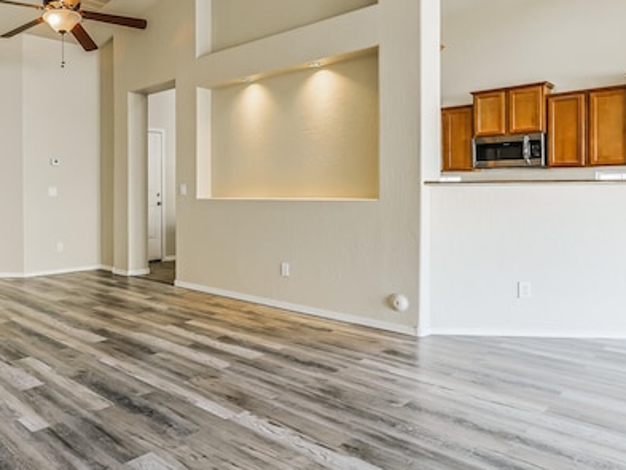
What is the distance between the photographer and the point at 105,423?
2.37 meters

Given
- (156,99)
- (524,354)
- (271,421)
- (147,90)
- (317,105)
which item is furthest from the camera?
(156,99)

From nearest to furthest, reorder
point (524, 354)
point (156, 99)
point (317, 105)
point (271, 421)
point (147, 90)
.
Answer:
point (271, 421)
point (524, 354)
point (317, 105)
point (147, 90)
point (156, 99)

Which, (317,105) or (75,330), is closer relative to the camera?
(75,330)

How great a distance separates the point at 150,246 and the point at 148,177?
120 cm

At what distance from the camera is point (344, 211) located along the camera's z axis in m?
4.26

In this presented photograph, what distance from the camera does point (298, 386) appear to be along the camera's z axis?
283 cm

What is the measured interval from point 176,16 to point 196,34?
0.52 meters

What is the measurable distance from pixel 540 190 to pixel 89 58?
6.46 m

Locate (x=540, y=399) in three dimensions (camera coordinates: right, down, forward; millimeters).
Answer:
(1195, 858, 2660)

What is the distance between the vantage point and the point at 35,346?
11.6 ft

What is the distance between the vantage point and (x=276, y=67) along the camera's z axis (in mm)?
4732

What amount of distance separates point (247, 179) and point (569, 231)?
317 cm

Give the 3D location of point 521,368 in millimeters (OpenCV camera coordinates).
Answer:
(1289, 822, 3120)

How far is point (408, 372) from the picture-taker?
3074 millimetres

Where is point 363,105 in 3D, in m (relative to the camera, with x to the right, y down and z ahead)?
(0.45, -1.16, 4.38)

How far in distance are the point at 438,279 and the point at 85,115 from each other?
5779 millimetres

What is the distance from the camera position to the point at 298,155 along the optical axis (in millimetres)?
4909

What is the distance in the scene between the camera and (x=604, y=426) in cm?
236

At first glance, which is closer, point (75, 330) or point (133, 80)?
point (75, 330)

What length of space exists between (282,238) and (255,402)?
2314 millimetres

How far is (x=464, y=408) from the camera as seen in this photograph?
2.54 metres

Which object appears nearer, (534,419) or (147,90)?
(534,419)
